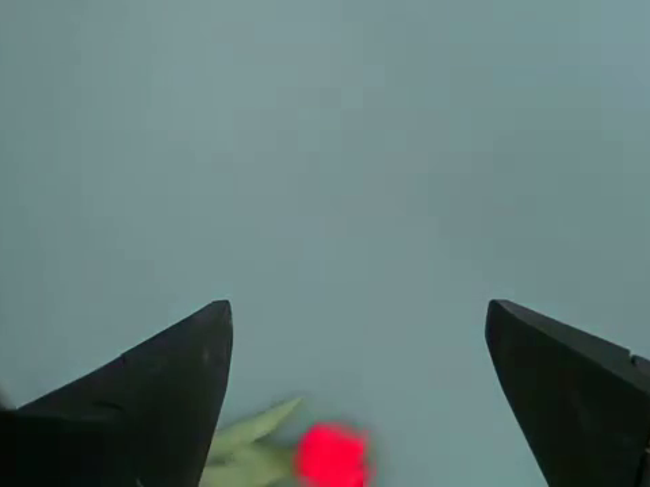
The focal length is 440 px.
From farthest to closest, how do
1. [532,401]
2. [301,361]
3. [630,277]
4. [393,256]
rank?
[301,361], [393,256], [630,277], [532,401]

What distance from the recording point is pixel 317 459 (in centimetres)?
28.3

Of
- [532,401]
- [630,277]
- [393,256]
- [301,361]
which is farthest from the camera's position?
[301,361]

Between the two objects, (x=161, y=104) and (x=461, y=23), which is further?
(x=161, y=104)

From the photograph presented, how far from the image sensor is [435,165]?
0.782 feet

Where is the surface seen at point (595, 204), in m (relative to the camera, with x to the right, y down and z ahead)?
(0.131, -0.019, 0.211)

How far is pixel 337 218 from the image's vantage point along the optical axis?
10.40 inches

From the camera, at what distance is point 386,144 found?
24.7 cm

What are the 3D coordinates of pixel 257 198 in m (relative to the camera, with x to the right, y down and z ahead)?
(-0.043, -0.029, 0.285)

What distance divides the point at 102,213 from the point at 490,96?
0.29m

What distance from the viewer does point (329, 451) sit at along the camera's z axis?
0.28 metres

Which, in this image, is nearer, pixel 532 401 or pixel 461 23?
pixel 532 401

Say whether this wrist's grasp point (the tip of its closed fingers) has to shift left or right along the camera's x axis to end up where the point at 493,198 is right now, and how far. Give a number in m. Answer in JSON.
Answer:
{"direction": "right", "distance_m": 0.077}

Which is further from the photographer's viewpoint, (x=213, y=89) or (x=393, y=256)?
(x=213, y=89)

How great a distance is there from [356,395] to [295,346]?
0.162ft

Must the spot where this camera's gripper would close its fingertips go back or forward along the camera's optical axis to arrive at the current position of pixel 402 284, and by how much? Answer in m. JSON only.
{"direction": "forward", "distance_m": 0.144}

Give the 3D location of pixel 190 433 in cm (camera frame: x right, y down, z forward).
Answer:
(-2.4, 3.4, 7.9)

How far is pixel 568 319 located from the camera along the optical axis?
22.1 centimetres

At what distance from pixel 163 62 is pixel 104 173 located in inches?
3.84

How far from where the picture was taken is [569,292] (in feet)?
0.72

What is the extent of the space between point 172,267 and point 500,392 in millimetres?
232

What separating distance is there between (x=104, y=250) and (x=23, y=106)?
145 millimetres

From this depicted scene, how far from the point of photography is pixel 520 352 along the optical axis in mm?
90

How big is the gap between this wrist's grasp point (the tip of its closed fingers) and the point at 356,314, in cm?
15.9

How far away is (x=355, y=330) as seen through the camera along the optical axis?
268 mm

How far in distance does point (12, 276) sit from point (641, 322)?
47.7 centimetres

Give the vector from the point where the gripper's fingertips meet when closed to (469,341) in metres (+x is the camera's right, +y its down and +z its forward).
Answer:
(0.068, 0.036, 0.132)
